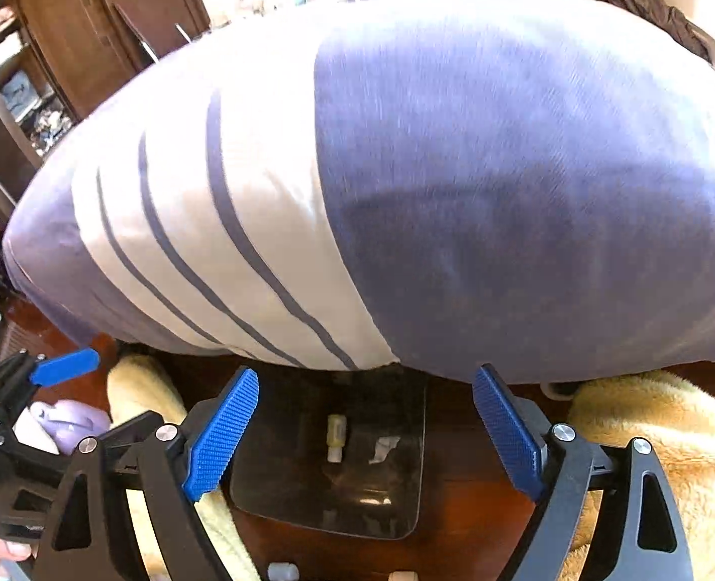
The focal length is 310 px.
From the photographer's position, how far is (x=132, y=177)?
12.8cm

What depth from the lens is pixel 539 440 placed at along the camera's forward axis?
0.066 meters

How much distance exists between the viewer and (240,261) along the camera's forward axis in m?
0.145

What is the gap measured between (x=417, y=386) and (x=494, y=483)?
213mm

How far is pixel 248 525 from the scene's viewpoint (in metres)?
0.413

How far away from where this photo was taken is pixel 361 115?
0.316ft

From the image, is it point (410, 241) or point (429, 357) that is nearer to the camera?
point (410, 241)

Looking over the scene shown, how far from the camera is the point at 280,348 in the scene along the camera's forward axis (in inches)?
9.64

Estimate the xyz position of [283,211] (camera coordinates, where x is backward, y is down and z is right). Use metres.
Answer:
(-0.117, -0.031, -0.029)

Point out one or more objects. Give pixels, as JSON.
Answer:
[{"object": "bin", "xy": [403, 501]}]

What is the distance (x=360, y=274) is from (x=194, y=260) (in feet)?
0.298

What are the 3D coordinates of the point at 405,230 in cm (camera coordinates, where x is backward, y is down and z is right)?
(-11.2, -2.2, 1.8)

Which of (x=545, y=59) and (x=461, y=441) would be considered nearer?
(x=545, y=59)

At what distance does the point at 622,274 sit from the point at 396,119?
0.369ft

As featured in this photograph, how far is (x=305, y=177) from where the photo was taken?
0.355 feet

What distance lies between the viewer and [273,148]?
107 millimetres

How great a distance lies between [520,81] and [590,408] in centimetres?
35.6

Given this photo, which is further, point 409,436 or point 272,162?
point 409,436
